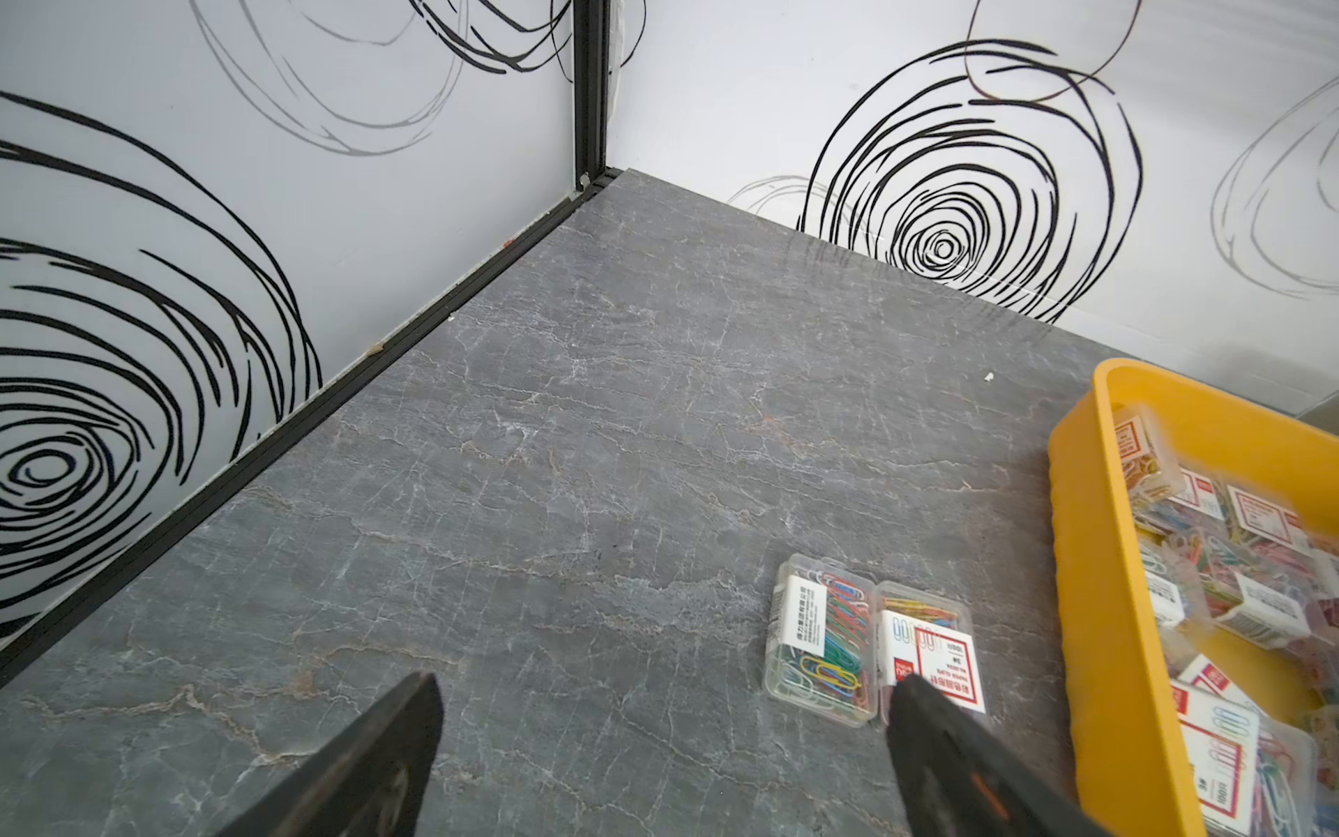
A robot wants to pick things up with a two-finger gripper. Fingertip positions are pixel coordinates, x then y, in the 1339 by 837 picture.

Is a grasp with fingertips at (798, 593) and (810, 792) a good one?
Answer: No

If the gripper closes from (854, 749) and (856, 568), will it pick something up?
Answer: Yes

